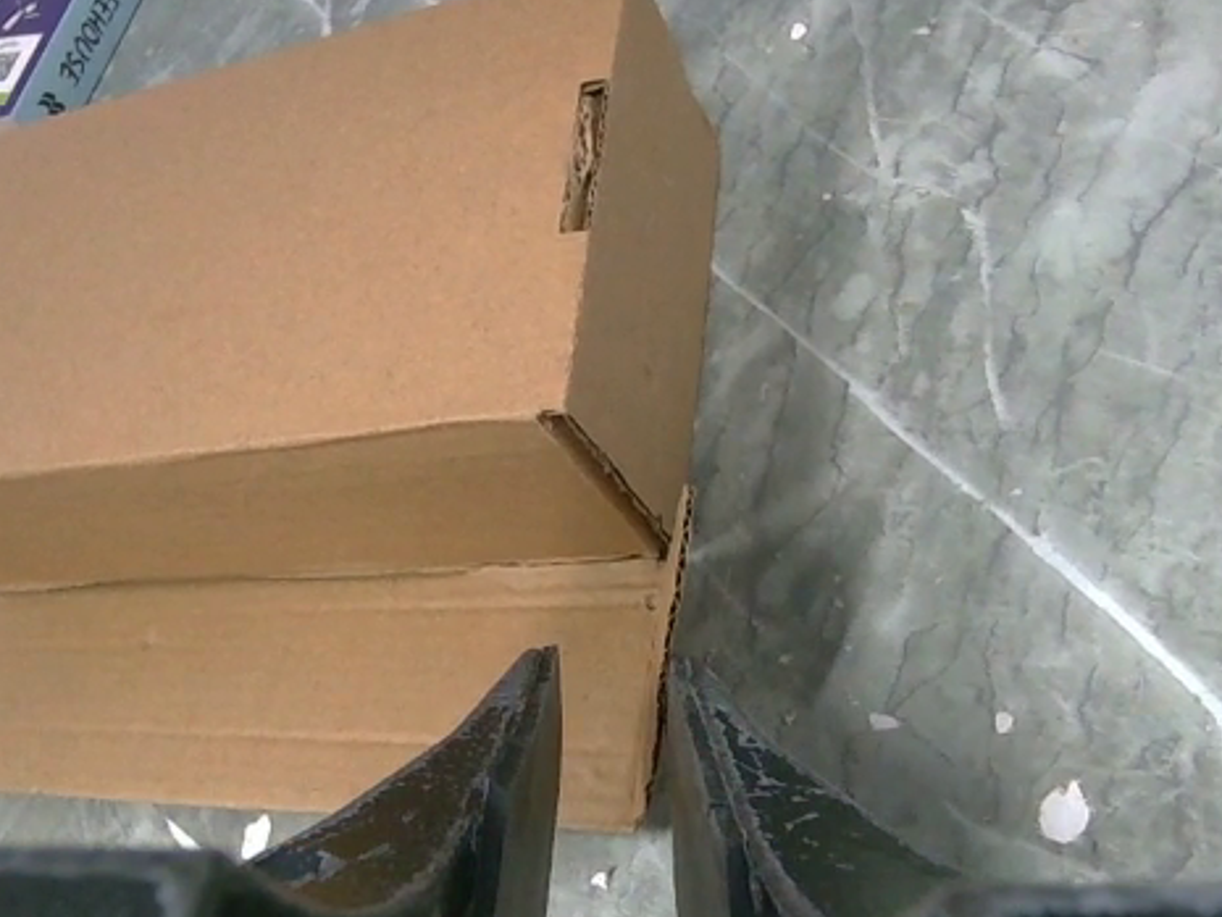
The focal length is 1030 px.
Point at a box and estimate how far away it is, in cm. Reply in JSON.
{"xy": [277, 374], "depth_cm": 16.0}
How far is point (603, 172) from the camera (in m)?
0.154
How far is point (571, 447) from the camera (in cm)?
14.5
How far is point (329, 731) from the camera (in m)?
0.178
